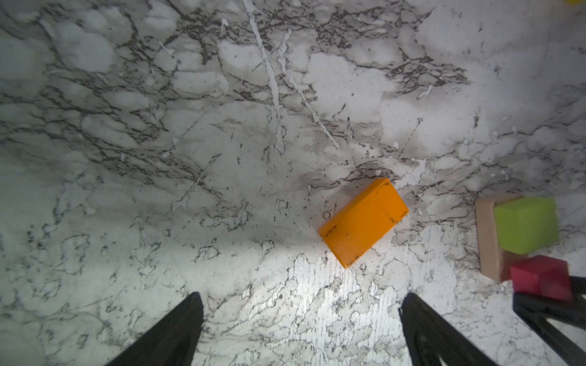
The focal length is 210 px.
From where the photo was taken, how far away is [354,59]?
0.472ft

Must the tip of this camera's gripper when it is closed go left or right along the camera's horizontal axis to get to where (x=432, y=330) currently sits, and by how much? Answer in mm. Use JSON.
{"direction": "right", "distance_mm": 47}

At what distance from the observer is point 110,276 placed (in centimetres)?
12.8

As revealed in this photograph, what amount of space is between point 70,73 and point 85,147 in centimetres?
4.0

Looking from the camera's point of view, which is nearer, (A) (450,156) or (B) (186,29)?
(B) (186,29)

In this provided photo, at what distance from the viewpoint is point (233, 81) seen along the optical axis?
133 mm

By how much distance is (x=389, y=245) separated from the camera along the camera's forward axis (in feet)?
0.51

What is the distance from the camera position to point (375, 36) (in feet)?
0.48

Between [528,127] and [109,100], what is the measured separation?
0.30m

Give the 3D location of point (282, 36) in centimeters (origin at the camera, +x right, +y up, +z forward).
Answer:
(-1.3, 9.4, 13.6)

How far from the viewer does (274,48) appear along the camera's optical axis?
5.33 inches

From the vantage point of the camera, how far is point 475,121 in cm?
16.0

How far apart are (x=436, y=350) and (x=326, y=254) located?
8.4 centimetres

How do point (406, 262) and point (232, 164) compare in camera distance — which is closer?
point (232, 164)

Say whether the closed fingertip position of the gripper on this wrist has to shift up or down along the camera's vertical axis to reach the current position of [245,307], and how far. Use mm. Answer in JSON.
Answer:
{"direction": "down", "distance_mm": 27}

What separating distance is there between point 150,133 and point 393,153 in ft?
0.54

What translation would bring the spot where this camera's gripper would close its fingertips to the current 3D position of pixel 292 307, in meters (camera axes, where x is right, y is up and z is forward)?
(-0.006, -0.029, 0.052)

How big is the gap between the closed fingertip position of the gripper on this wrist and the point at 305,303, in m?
0.06

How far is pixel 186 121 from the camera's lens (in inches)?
5.11

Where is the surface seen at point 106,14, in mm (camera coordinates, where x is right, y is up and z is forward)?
(-115, 95, 121)

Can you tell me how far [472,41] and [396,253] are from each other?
0.16 m

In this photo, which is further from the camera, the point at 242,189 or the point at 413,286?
the point at 413,286

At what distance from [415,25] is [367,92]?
5.9cm

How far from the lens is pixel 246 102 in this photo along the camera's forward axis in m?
0.14

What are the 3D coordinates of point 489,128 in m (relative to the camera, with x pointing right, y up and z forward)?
(0.149, 0.044, 0.162)
